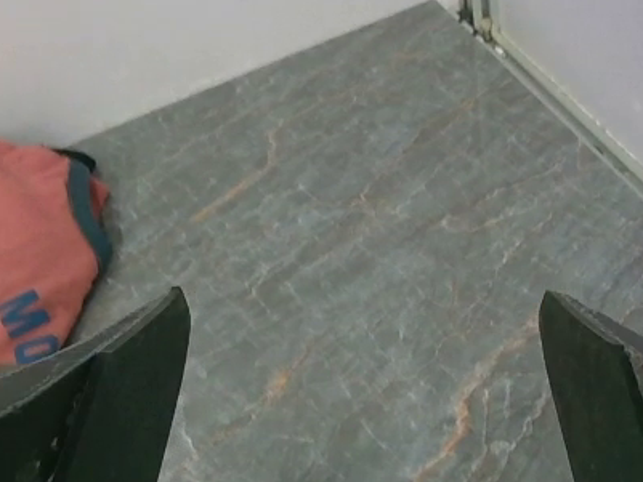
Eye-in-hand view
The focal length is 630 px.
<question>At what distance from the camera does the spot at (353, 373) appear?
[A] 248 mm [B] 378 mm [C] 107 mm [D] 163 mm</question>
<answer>B</answer>
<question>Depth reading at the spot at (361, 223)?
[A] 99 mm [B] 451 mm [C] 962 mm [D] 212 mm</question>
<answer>B</answer>
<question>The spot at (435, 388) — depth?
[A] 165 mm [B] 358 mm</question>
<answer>B</answer>
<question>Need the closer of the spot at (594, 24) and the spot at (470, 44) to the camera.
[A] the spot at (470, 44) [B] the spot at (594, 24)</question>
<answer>B</answer>
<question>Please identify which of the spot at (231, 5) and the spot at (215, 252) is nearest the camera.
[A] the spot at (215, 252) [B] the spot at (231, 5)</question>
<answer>A</answer>
